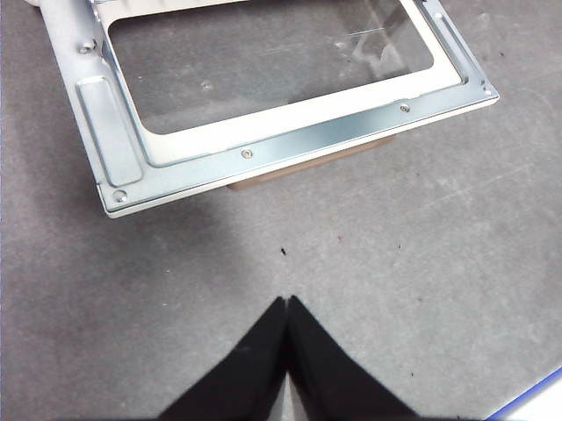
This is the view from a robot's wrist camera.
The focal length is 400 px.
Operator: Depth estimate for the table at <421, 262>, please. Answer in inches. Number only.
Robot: 11.7
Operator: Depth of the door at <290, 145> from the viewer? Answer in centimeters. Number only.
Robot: 25.1
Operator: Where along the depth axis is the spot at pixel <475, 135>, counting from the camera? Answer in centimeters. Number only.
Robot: 35.2
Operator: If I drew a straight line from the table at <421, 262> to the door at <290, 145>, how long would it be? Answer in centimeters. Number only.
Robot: 13.4
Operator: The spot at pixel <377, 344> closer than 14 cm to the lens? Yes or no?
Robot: No
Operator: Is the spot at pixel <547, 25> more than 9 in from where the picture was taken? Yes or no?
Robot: Yes
